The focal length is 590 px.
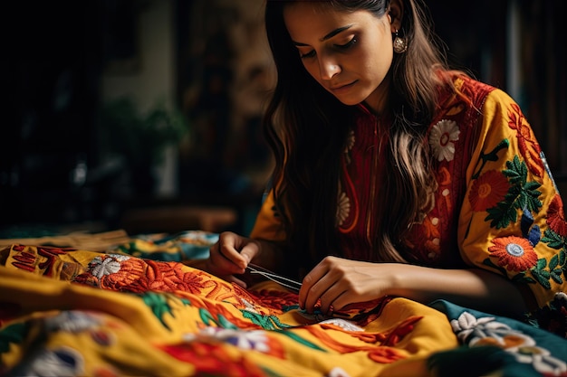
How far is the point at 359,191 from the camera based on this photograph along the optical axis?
1309 millimetres

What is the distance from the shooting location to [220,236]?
1.28 meters

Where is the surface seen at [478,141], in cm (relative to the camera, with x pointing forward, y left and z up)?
(109, -36, 9)

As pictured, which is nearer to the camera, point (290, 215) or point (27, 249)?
point (27, 249)

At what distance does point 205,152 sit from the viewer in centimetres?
527

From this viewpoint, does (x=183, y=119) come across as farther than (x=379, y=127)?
Yes

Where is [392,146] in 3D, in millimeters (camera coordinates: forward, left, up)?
(1195, -220, 84)

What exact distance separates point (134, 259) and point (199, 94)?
435 cm

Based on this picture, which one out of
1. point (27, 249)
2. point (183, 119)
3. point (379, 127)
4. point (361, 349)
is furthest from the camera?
point (183, 119)

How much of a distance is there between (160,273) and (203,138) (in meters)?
4.32

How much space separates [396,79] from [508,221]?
15.2 inches

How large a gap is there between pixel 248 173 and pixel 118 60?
1579mm

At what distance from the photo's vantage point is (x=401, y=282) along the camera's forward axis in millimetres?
977

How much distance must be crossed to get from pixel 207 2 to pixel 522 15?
2.86 meters

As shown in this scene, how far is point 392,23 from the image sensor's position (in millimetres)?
1227

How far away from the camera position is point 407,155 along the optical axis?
116 centimetres

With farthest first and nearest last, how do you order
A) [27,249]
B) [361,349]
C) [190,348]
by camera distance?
[27,249]
[361,349]
[190,348]

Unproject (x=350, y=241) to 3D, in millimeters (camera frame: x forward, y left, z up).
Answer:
(1315, -150, -118)

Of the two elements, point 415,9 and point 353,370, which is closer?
point 353,370

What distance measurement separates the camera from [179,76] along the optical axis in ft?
17.4

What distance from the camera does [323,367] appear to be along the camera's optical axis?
0.70 metres

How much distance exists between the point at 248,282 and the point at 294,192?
0.79ft

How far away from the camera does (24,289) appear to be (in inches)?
29.6
